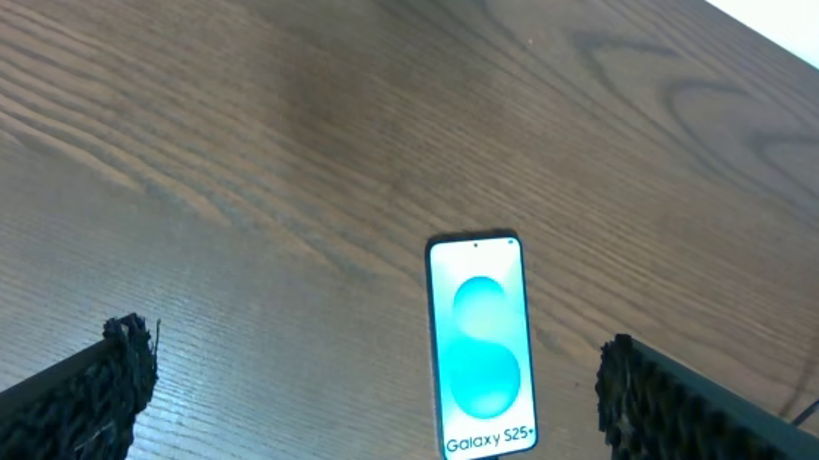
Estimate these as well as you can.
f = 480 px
Operator: Which side of the fingers is the phone located at (478, 296) on, and how far over (centimetres)?
Robot: Right 7.6 centimetres
Operator: How much more must the gripper move forward for its fingers to be level with the phone located at (478, 296) (centimetres)?
Robot: 21.1 centimetres
